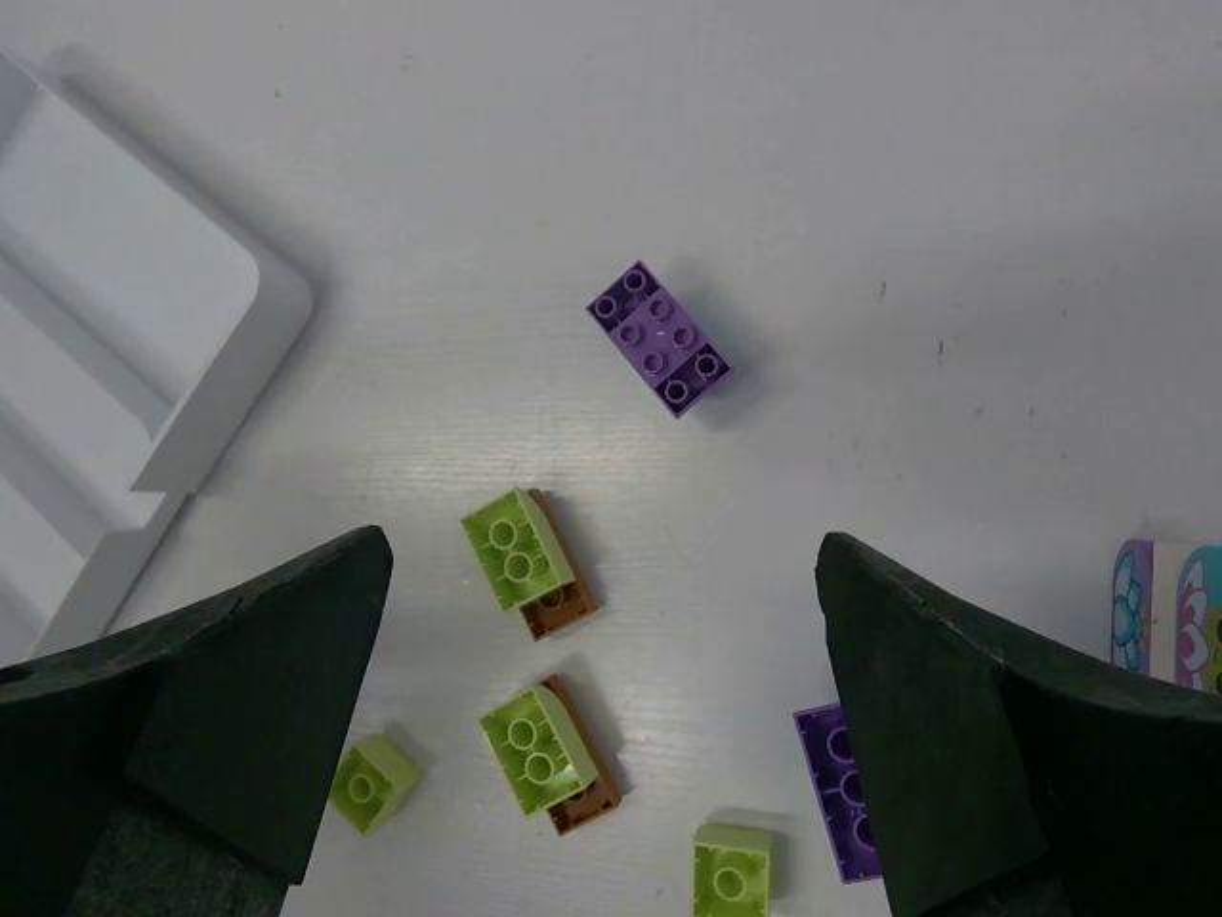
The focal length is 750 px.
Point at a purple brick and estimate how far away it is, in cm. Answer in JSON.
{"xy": [821, 726], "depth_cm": 28.2}
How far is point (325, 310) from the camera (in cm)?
39.7
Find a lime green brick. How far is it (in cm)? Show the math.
Position in the image: (537, 744)
Endpoints: (513, 697), (565, 800)
Span in pixels = sqrt((565 - 513)^2 + (800 - 697)^2) = 115 px
Actual span: about 4.8 cm
Distance = focal length * actual span / span in pixels = 750 * 4.8 / 115 = 31.3 cm
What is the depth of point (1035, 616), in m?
0.301
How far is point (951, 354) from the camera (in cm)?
31.6
